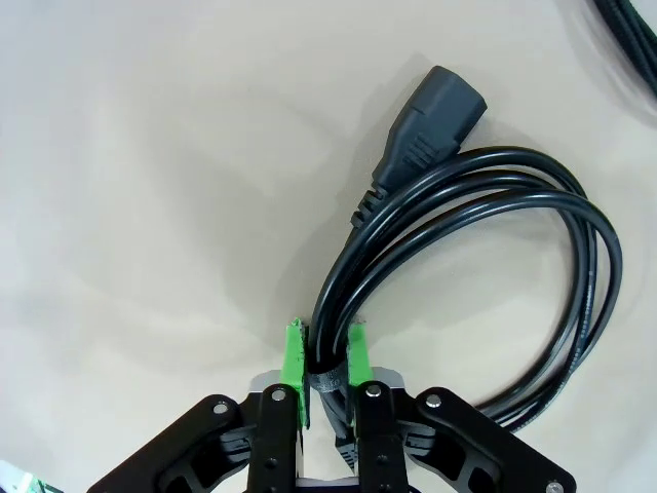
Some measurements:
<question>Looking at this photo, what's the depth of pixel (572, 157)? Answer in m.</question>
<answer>Around 0.128m.</answer>
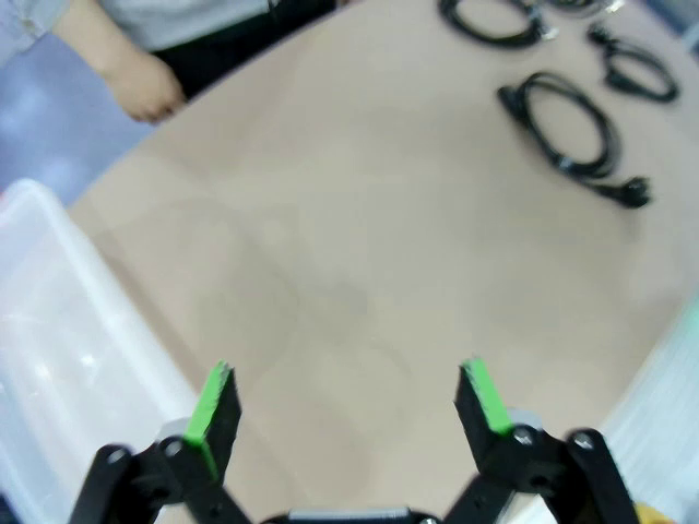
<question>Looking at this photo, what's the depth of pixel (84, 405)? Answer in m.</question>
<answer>Around 0.344m.</answer>
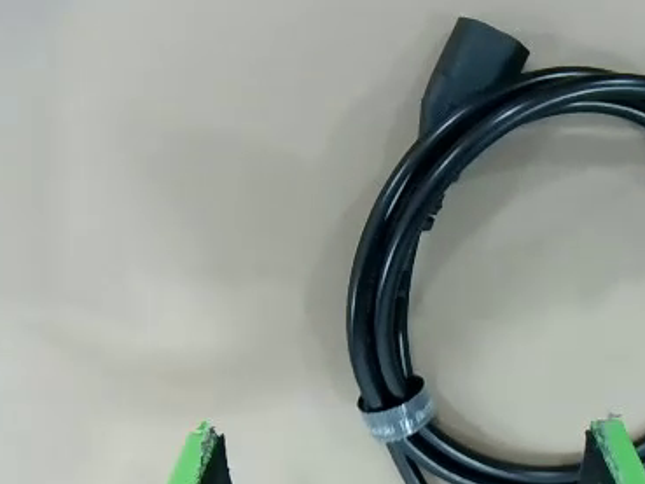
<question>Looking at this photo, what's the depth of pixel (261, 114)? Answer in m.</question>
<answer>Around 0.191m.</answer>
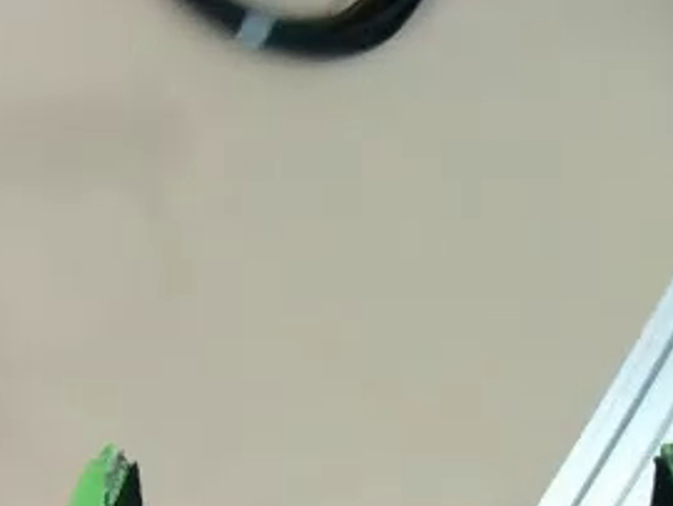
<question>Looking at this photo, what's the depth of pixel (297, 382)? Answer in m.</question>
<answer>Around 0.387m.</answer>
